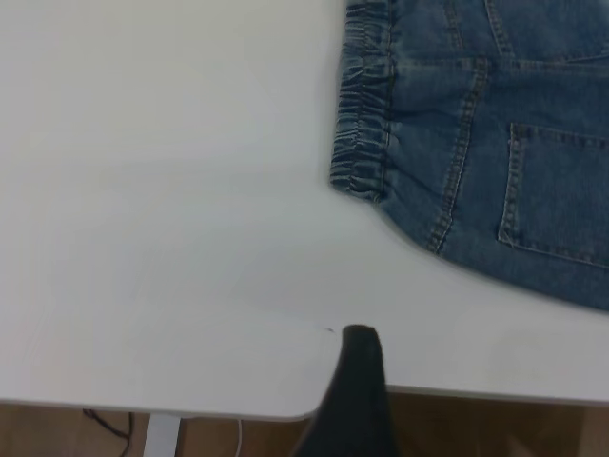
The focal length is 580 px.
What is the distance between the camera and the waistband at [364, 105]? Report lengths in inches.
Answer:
18.9 in.
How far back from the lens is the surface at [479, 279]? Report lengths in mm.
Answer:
426 mm.
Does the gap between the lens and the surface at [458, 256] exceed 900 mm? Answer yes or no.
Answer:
No.
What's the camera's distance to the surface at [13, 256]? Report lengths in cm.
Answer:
43.4 cm.
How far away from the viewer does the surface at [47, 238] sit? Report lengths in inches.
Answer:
17.4 in.
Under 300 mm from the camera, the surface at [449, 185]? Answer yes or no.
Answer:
No.
